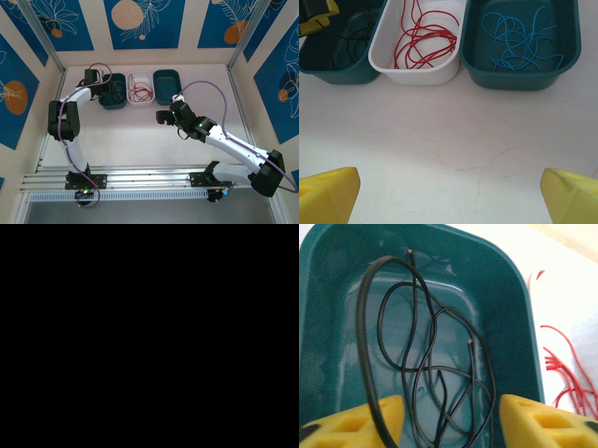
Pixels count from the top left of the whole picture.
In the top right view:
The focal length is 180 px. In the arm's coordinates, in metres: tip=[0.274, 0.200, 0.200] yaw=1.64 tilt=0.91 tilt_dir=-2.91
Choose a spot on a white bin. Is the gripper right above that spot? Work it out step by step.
White bin: pixel (416, 74)
Going straight down, the gripper lands at: (476, 188)
Gap right in the picture ≈ -0.083 m
Gap up in the picture ≈ 0.168 m
Picture right, in the arm's axes = (cos(yaw), sin(yaw)) = (cos(1.64), sin(1.64)) = (-0.069, 0.998)
Picture up, in the arm's axes = (-sin(yaw), cos(yaw)) = (-0.998, -0.069)
Move = gap right × picture right + gap up × picture up = -0.083 × (-0.069, 0.998) + 0.168 × (-0.998, -0.069) = (-0.162, -0.094) m
Goal = tip + move = (0.274, 0.200) + (-0.162, -0.094) = (0.112, 0.106) m
Length of the move = √((-0.162)² + (-0.094)²) = 0.187 m
Lined up (within 0.02 m)? 0.187 ≥ 0.02, so no
